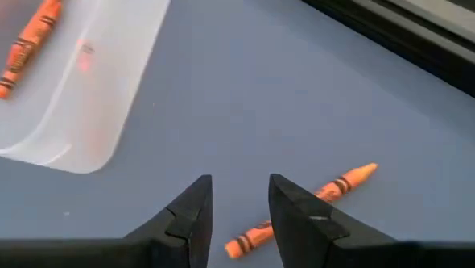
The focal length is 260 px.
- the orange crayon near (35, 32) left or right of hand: left
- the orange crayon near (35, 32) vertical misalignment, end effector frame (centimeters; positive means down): -6.6
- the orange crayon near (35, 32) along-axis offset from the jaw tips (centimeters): 13.3
